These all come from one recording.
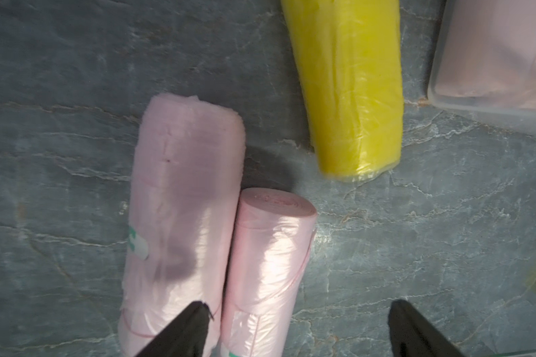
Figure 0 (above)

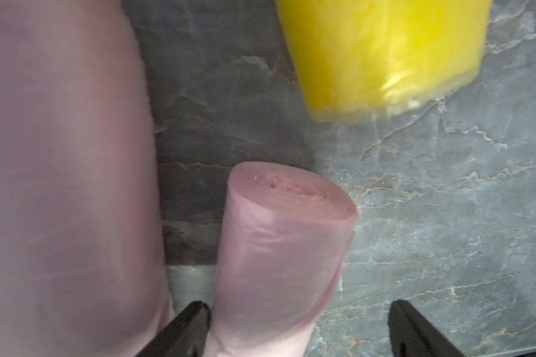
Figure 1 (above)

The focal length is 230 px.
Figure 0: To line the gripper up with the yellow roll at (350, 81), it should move 2.6 cm right and 7.9 cm up.
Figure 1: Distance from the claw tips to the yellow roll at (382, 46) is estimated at 9.3 cm.
